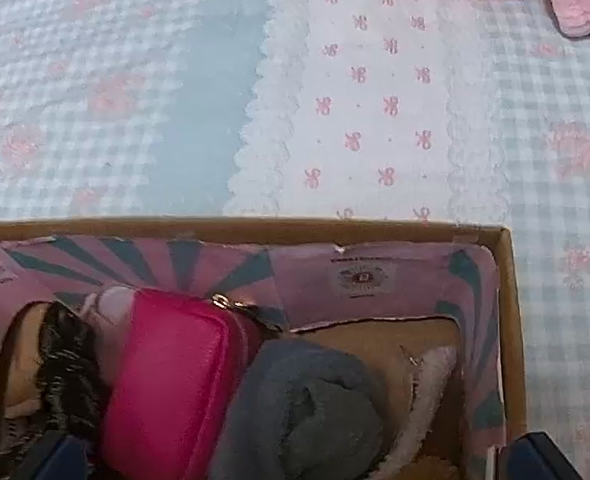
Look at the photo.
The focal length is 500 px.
Of the spot at pixel (x=46, y=98) and the spot at pixel (x=257, y=340), the more remote from the camera is the spot at pixel (x=46, y=98).
The camera sees the spot at pixel (x=276, y=19) at a depth of 37 centimeters.
Seen from the camera, the spot at pixel (x=169, y=22) lies at a depth of 40 centimeters.
The spot at pixel (x=69, y=200) has a depth from the camera of 33 centimeters.
Between the spot at pixel (x=69, y=200) and the spot at pixel (x=46, y=98), the distance is 12 centimeters.
The camera is separated from the spot at pixel (x=409, y=217) by 29 centimeters.
In this image, the depth of the spot at pixel (x=471, y=217) is roughly 28 centimeters.
